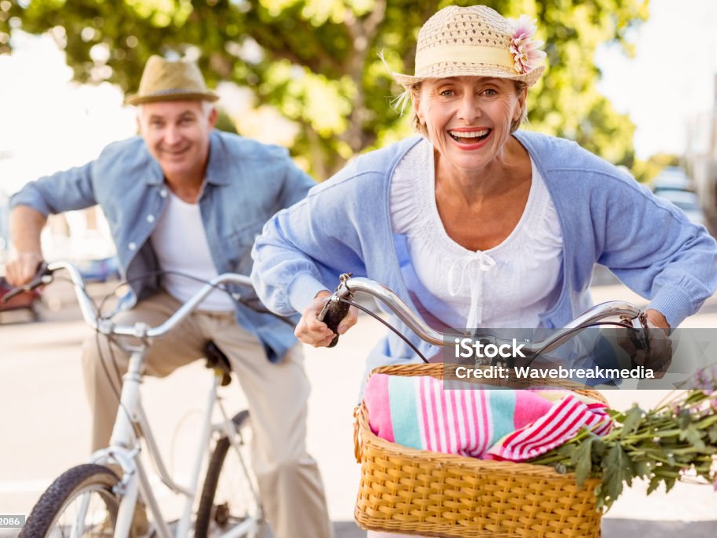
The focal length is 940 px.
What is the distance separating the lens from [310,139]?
74.4 feet

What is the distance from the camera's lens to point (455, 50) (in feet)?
7.33

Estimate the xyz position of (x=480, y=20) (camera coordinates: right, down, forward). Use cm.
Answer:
(30, -60, 230)

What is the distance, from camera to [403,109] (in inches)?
102

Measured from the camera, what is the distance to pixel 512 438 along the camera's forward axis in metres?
1.79

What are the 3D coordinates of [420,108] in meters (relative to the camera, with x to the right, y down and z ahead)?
(0.16, -0.41, 2.42)

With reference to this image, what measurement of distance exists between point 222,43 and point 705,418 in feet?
51.2

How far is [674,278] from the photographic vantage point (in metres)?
2.24

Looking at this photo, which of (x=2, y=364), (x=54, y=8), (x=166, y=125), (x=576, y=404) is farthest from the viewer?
(x=54, y=8)

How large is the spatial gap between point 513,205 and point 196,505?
10.3 feet

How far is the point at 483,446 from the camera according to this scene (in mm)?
1832

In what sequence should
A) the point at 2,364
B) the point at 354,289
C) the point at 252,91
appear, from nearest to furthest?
the point at 354,289 < the point at 2,364 < the point at 252,91

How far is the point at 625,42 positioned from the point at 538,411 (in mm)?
17348

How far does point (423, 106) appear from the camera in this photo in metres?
2.40

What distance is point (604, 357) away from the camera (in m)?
2.28

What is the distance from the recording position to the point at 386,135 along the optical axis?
1918 centimetres

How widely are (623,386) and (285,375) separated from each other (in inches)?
69.7

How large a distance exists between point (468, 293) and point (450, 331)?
0.11 m

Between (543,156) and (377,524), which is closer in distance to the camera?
(377,524)

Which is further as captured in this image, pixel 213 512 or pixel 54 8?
pixel 54 8

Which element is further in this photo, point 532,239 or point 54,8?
point 54,8

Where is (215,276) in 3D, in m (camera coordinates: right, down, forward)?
(-0.58, 0.03, 3.81)

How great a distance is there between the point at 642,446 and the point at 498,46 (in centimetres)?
104
